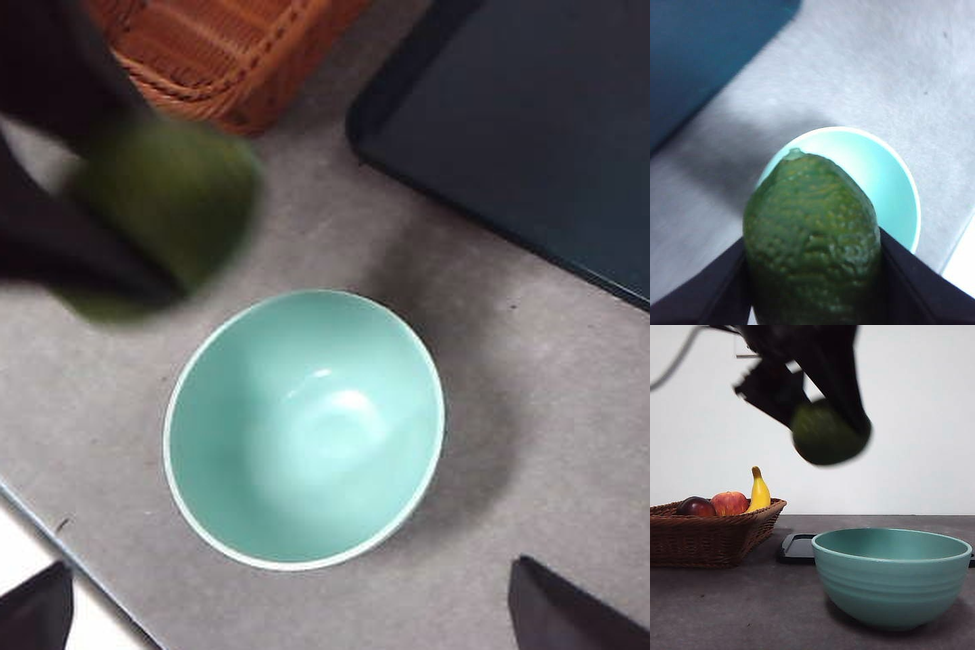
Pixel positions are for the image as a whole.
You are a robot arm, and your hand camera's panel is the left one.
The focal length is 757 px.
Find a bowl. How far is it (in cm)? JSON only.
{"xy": [304, 427], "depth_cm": 36.4}
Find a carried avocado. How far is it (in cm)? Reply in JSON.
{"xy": [160, 212], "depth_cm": 19.2}
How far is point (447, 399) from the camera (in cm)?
35.1
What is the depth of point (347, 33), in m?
0.437
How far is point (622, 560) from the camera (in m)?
0.306
